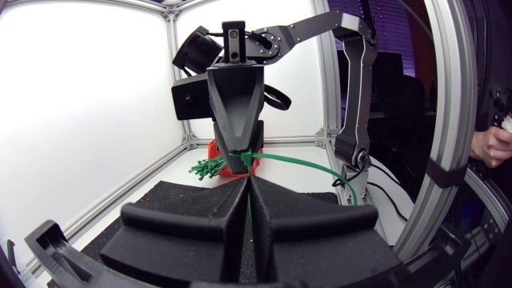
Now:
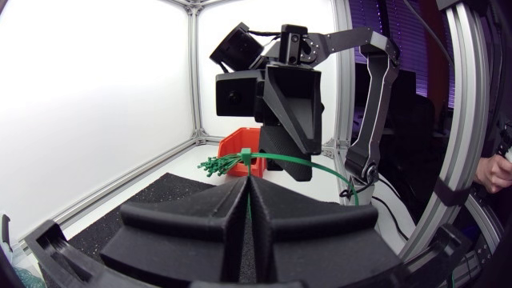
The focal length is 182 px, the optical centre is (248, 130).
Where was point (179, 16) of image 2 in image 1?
[157, 23]
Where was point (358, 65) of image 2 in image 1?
[342, 52]
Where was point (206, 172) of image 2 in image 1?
[198, 176]
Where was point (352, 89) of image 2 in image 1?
[336, 76]
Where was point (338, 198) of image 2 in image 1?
[333, 188]
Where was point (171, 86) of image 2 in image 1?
[156, 94]
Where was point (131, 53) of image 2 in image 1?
[113, 66]
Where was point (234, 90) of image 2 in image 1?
moved
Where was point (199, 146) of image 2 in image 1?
[190, 150]
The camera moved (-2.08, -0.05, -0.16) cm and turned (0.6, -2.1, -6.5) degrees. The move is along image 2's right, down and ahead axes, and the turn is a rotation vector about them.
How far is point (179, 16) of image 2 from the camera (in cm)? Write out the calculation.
Same point in image 1: (157, 23)
Lens distortion: too large to triangulate
Estimated depth ≈ 74.2 cm
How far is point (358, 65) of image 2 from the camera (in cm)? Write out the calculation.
Same point in image 1: (342, 52)
Lens distortion: too large to triangulate
Estimated depth ≈ 148.8 cm
